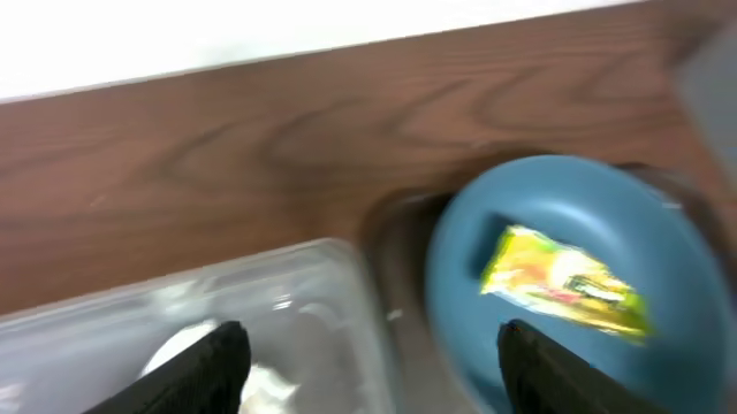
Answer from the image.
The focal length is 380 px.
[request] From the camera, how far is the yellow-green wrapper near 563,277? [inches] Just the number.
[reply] 11.0
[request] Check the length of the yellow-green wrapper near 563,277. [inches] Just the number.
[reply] 4.8
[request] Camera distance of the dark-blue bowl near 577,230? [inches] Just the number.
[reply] 12.1
